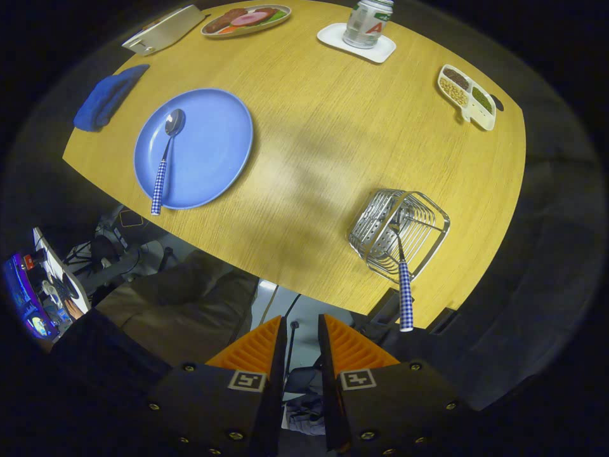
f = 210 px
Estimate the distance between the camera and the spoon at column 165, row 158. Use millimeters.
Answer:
246
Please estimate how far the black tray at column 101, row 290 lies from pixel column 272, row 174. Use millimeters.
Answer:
not in view
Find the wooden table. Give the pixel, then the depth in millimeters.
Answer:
column 325, row 139, 267 mm
